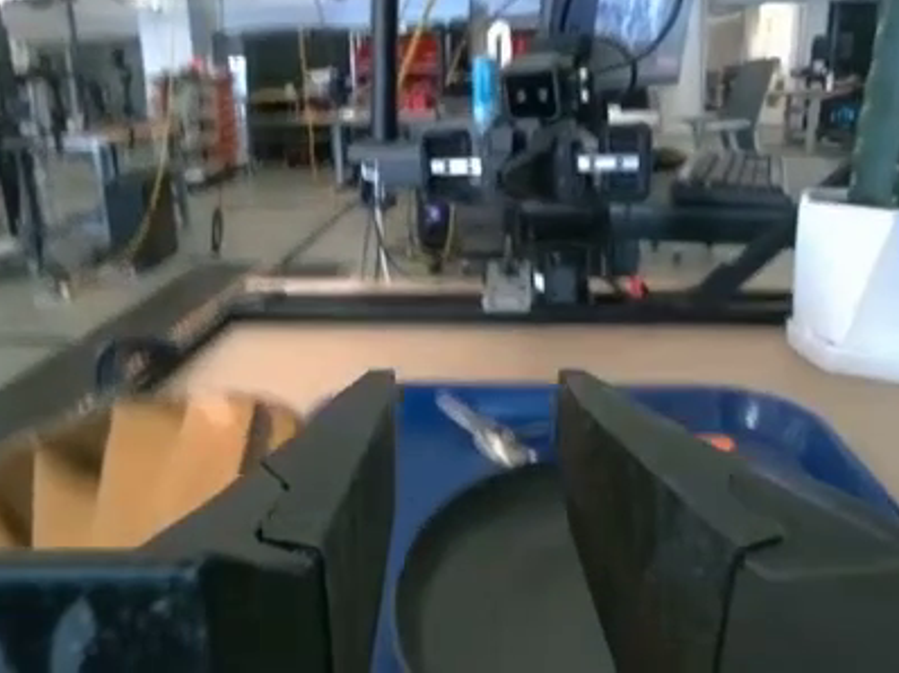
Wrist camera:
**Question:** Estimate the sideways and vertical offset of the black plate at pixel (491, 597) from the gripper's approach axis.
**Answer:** Right 26 millimeters and down 196 millimeters.

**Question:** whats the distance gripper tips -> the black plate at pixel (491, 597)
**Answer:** 257 millimeters.

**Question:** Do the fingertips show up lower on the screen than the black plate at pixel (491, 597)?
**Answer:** No.

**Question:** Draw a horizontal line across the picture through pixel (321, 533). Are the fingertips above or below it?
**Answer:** Above.

